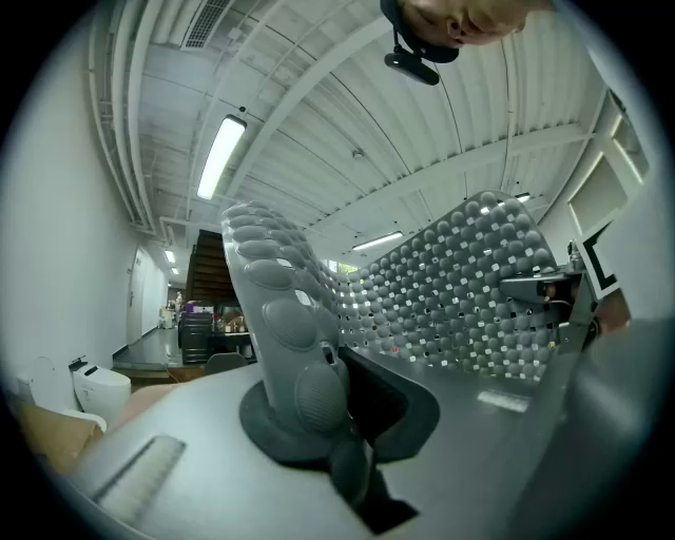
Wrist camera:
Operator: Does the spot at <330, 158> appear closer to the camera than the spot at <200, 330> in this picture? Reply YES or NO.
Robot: YES.
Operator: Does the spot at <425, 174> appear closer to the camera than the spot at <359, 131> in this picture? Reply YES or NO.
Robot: NO.
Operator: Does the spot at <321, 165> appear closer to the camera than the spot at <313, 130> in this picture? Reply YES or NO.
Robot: NO.
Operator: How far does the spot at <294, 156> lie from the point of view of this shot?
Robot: ~1.52 m.
